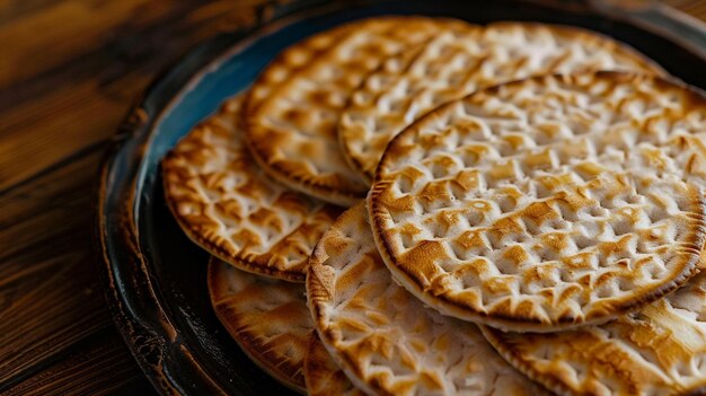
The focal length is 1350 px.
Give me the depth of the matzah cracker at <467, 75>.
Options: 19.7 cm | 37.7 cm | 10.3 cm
37.7 cm
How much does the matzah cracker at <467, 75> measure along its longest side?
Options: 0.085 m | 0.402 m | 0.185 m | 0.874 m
0.085 m
